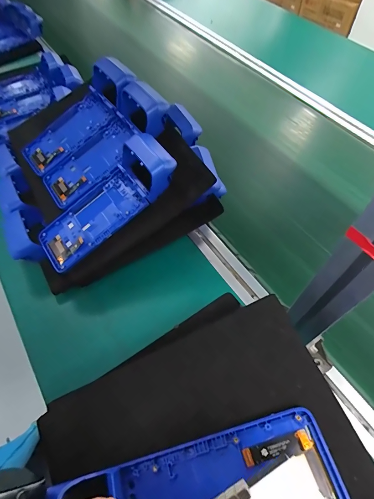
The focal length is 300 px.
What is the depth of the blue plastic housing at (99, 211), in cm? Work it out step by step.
Edge pixels: (163, 147), (49, 261)
Physical size ~ 23.6 cm
Size in pixels = sqrt((163 - 49)**2 + (261 - 147)**2) = 161 px
Depth = focal length * physical size / size in pixels = 300 * 23.6 / 161 = 44.0 cm
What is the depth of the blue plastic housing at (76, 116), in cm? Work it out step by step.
Edge pixels: (124, 66), (36, 173)
Physical size ~ 23.3 cm
Size in pixels = sqrt((124 - 36)**2 + (173 - 66)**2) = 139 px
Depth = focal length * physical size / size in pixels = 300 * 23.3 / 139 = 50.3 cm
